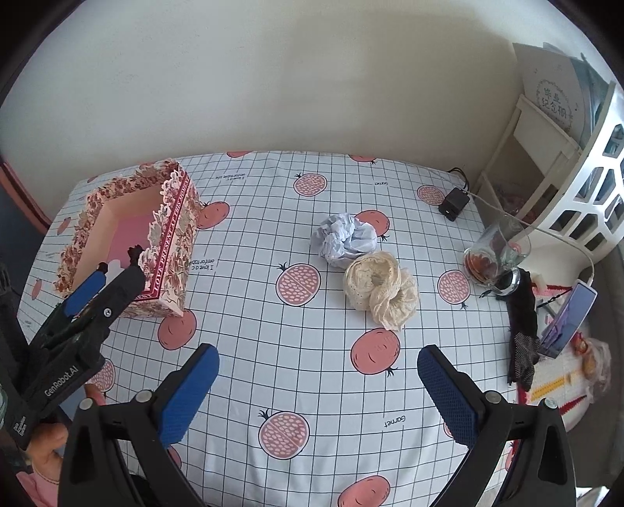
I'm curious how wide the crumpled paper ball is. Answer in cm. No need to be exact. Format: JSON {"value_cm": 9}
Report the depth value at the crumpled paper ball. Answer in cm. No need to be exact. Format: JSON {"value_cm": 33}
